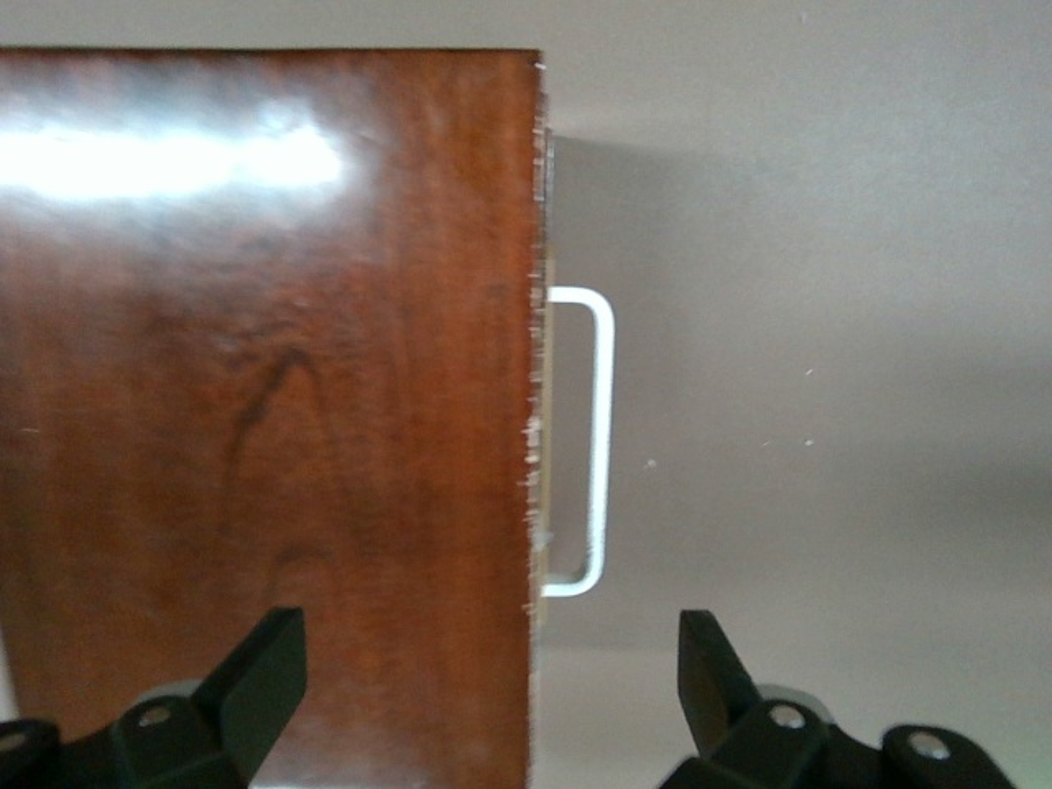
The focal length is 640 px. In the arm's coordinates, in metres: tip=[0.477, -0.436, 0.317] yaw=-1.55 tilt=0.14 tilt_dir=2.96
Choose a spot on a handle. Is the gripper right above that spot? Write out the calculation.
Handle: pixel (561, 584)
Where the gripper would land: (514, 489)
Gap right in the image ≈ 0.023 m
Gap up in the image ≈ -0.165 m
Image right, in the arm's axes = (cos(yaw), sin(yaw)) = (cos(-1.55), sin(-1.55)) = (0.021, -1.000)
Image up, in the arm's axes = (-sin(yaw), cos(yaw)) = (1.000, 0.021)
Move = gap right * image right + gap up * image up = 0.023 * (0.021, -1.000) + (-0.165) * (1.000, 0.021) = (-0.165, -0.026) m
New position = tip + move = (0.477, -0.436) + (-0.165, -0.026) = (0.312, -0.462) m
Distance to move = sqrt((-0.165)^2 + (-0.026)^2) = 0.167 m
Lined up (within 0.02 m)? 0.167 >= 0.02, so no
